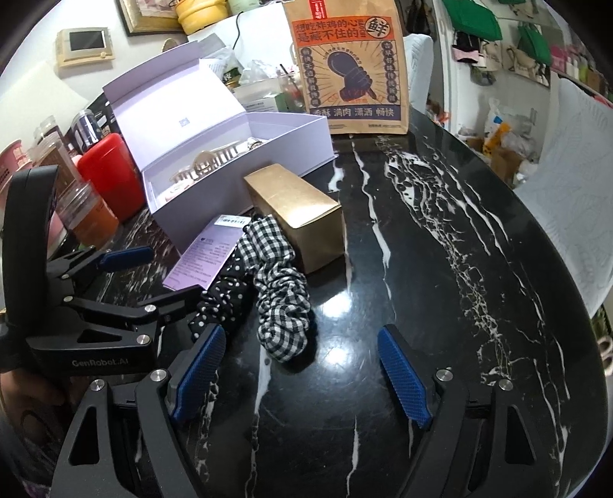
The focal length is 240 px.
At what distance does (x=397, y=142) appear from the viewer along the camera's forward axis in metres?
0.285

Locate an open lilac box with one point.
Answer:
(238, 180)

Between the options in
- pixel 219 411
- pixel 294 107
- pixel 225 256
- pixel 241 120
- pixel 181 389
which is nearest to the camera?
pixel 181 389

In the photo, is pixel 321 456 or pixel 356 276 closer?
pixel 321 456

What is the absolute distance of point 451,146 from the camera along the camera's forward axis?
258 mm

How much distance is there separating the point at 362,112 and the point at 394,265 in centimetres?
25.9

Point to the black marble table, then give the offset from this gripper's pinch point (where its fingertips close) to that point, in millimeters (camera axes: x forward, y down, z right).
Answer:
(460,249), offset (24, -46, 122)

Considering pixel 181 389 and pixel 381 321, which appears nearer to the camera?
pixel 181 389

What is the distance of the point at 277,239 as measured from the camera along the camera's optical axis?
0.495ft

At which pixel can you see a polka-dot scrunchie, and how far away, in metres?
(226, 291), 0.151 metres

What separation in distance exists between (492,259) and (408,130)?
27.0 cm

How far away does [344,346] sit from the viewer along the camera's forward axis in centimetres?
13.1

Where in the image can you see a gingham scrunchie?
(280, 291)

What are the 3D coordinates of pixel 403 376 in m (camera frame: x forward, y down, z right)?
(0.083, 0.048, 0.042)

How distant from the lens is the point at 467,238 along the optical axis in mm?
158

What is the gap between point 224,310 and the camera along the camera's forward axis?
0.143 m

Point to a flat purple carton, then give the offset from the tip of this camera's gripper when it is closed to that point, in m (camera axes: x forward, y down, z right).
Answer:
(207, 253), offset (0.059, -0.043, -0.081)

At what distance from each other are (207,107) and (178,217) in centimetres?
29.7

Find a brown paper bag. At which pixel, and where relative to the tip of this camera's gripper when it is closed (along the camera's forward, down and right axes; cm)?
[351, 65], offset (11.1, -31.0, 6.8)

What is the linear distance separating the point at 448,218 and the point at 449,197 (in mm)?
35

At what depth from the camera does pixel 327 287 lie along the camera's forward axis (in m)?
0.161

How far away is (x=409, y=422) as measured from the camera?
0.093 metres

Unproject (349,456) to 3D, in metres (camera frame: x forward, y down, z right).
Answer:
(0.089, 0.101, 0.025)
